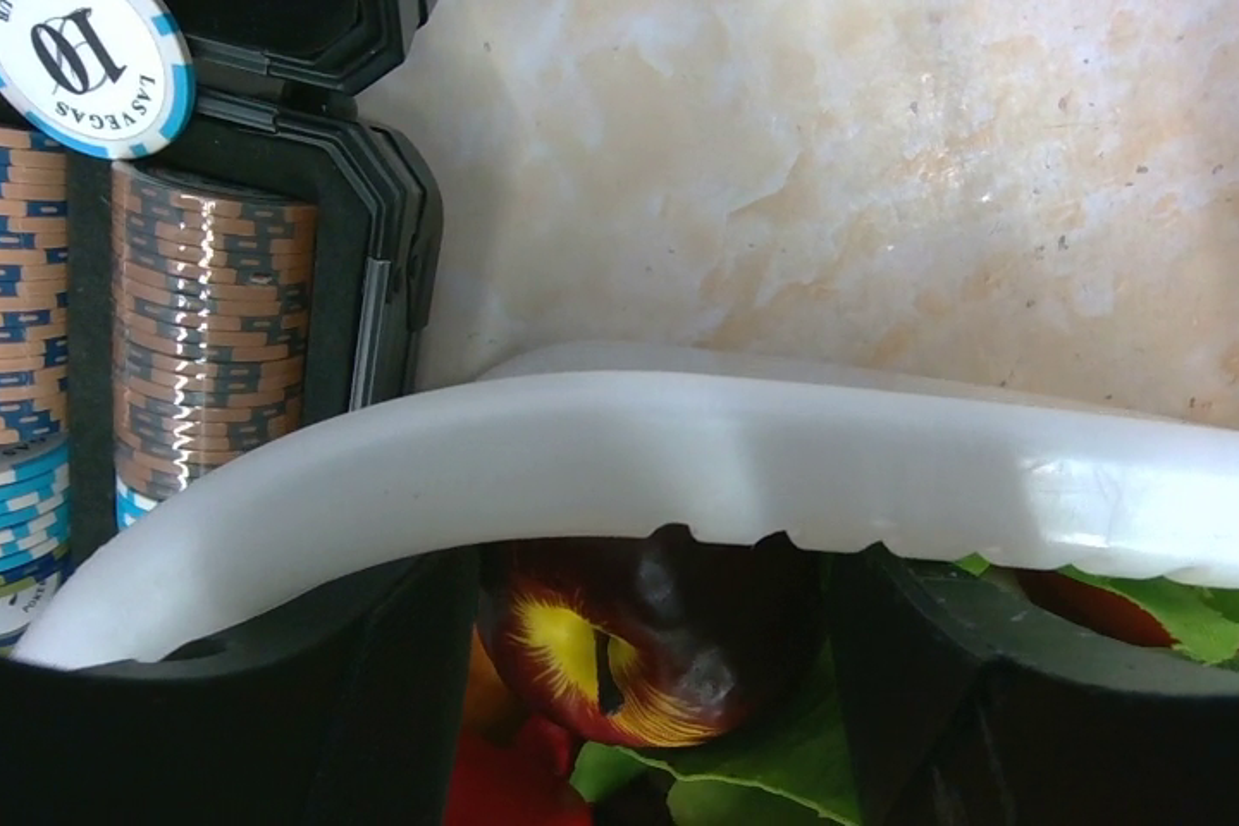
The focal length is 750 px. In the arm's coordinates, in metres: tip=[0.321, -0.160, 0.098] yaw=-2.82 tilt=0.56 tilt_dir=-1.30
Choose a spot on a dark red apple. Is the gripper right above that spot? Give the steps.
Dark red apple: pixel (653, 635)
Where the gripper would land: (657, 509)
Offset right in the image ~ -0.001 m
Offset up in the image ~ -0.013 m
Image right, in the arm's axes = (cos(yaw), sin(yaw)) = (cos(-2.82), sin(-2.82)) = (-0.949, -0.316)
Image up, in the arm's axes = (-sin(yaw), cos(yaw)) = (0.316, -0.949)
Move = offset right * image right + offset up * image up = -0.001 * (-0.949, -0.316) + (-0.013) * (0.316, -0.949) = (-0.003, 0.013) m
New position = tip + move = (0.321, -0.160) + (-0.003, 0.013) = (0.318, -0.147) m
Length of the move = sqrt((-0.003)**2 + 0.013**2) = 0.013 m
Lined up (within 0.02 m)? 0.013 < 0.02, so yes
